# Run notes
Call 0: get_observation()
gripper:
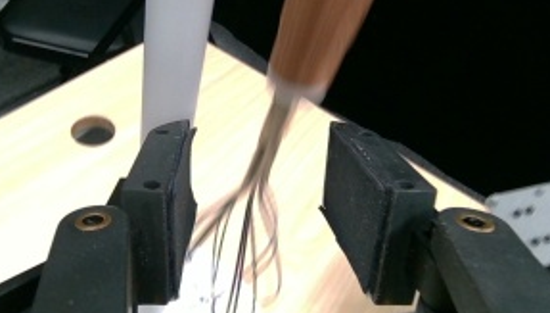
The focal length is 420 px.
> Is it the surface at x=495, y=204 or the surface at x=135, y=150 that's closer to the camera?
surface at x=495, y=204
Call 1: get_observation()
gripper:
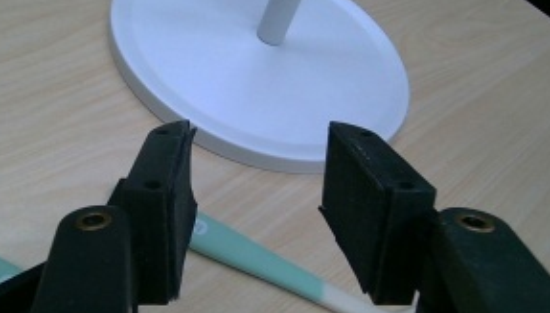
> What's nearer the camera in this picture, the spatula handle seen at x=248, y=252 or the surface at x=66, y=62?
spatula handle seen at x=248, y=252
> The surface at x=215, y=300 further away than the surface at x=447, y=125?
no
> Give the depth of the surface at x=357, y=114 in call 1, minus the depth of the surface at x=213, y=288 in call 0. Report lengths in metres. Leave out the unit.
-0.098
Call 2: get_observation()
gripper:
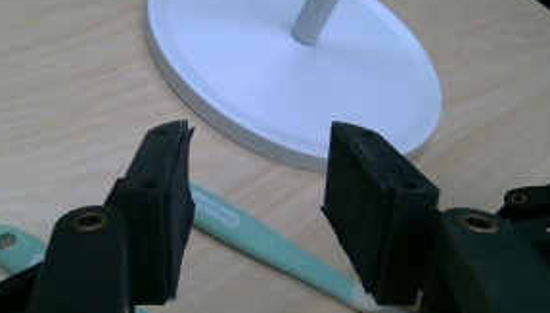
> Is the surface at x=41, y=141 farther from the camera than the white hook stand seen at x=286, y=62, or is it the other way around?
white hook stand seen at x=286, y=62
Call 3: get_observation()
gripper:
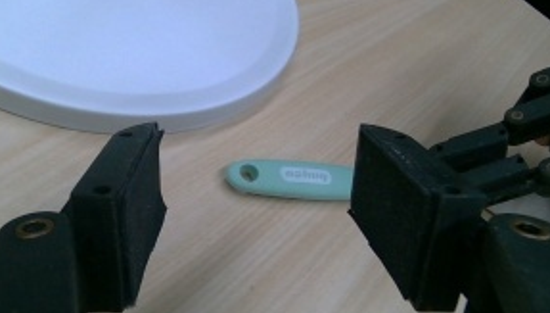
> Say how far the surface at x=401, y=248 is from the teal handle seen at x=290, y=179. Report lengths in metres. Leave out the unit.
0.089
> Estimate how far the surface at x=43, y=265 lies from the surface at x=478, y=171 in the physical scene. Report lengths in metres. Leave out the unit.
0.187
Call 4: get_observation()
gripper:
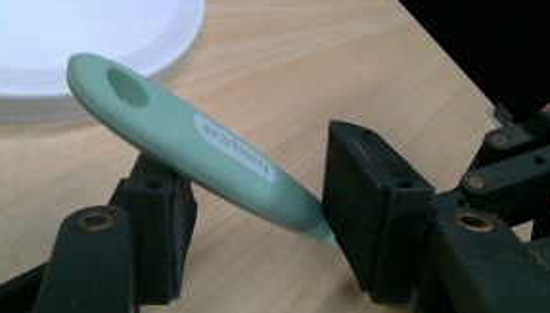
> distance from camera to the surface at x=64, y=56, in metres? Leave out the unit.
0.134
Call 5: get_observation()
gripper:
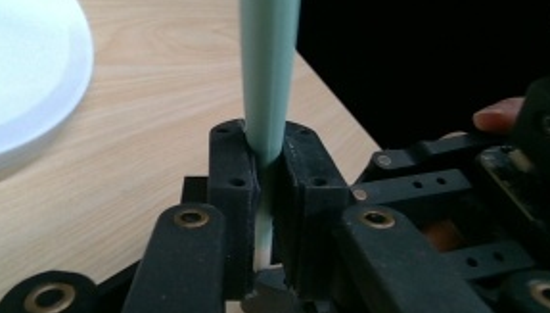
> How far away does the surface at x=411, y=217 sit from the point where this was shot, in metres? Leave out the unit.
0.159
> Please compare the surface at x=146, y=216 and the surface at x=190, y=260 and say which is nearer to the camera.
surface at x=190, y=260
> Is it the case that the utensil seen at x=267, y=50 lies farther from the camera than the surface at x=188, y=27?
no
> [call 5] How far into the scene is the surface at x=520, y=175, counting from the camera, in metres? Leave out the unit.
0.152
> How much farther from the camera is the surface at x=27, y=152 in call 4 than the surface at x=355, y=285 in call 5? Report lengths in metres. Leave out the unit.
0.043
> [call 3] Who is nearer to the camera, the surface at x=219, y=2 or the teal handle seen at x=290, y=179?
teal handle seen at x=290, y=179
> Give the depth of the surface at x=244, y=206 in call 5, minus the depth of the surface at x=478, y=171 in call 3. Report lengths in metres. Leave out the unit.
-0.115
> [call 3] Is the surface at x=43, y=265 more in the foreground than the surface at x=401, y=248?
yes
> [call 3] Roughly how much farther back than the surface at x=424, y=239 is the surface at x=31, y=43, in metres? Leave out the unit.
0.073
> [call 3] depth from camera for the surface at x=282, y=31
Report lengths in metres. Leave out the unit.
0.228
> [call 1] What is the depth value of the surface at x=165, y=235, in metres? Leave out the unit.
0.079
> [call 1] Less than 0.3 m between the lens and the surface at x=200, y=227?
yes
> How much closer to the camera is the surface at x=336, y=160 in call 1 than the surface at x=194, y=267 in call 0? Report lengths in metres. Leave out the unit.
0.270
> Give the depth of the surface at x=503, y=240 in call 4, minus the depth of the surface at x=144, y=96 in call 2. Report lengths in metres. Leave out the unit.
-0.145
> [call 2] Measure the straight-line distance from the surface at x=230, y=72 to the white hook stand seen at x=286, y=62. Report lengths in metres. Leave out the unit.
0.042
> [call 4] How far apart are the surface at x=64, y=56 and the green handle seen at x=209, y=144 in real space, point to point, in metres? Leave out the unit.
0.081
